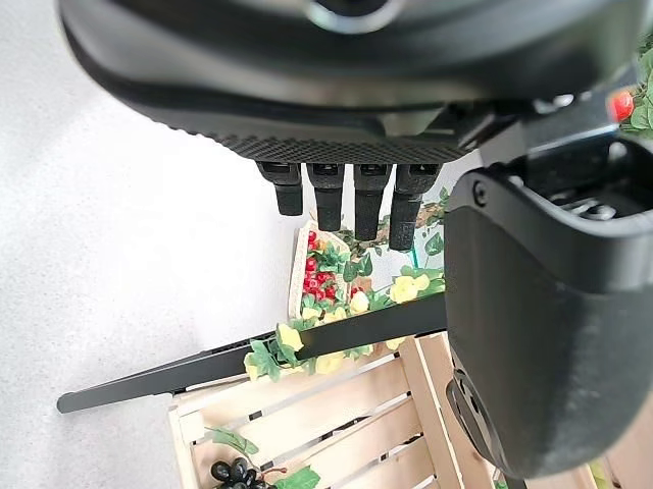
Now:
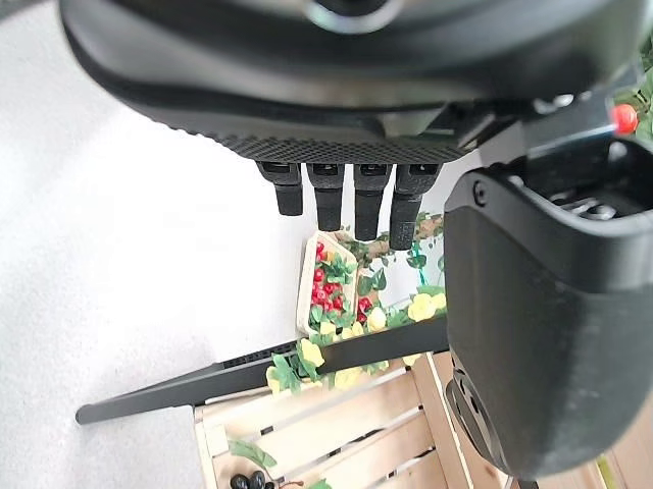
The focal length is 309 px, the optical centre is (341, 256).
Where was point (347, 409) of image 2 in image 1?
[333, 395]
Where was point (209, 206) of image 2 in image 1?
[197, 193]
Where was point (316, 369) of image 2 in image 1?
[295, 354]
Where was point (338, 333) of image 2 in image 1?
[321, 318]
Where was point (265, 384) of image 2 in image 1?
[245, 370]
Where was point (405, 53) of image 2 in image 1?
on the gripper
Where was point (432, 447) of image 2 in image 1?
[419, 433]
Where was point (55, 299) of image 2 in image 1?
[34, 285]
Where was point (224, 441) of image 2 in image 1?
[201, 428]
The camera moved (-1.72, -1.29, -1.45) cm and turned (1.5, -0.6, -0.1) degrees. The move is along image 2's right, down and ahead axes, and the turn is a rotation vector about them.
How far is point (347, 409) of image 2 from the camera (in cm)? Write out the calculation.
In image 1: (333, 395)
Lens distortion: small
With the camera's turn undone = (333, 395) rotated by (-1.5, 0.6, 0.1) degrees = (336, 405)
Shift in x = 336 − 347 = -11 px
Pixels from centre = 336 − 341 = -5 px
Depth = (focal length × move right − pixels from centre × move ahead) ÷ shift = (309 × (-1.72) − (-5) × (-1.45)) ÷ (-11) = (-531.48 − 7.25) ÷ (-11) = -538.73 ÷ (-11) = 49.0 cm
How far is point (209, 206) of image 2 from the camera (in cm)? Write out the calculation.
In image 1: (197, 193)
Lens distortion: small
With the camera's turn undone = (197, 193) rotated by (-1.5, 0.6, 0.1) degrees = (202, 201)
Shift in x = 202 − 209 = -7 px, too small to triangulate
Depth ≈ 99.3 cm
